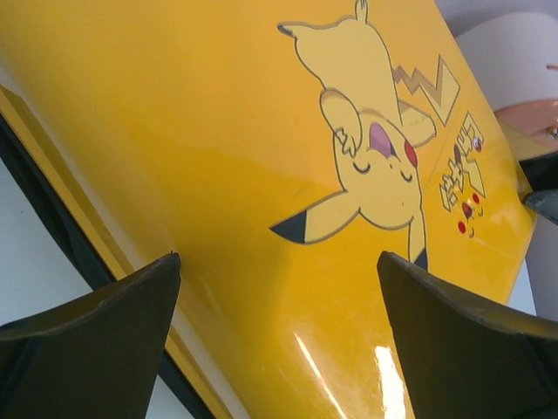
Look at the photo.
**Which is the far one, the spot at pixel <87, 204> or the yellow shell near <219, 132>?**
yellow shell near <219, 132>

**Which is the far one, the spot at pixel <67, 165> or the spot at pixel <454, 179>?**
spot at pixel <454, 179>

**Which is the far one, the spot at pixel <308, 377> or the spot at pixel <366, 294>?**
spot at pixel <366, 294>

**Which is the far one, the spot at pixel <336, 72> or the spot at pixel <297, 318>?**
spot at pixel <336, 72>

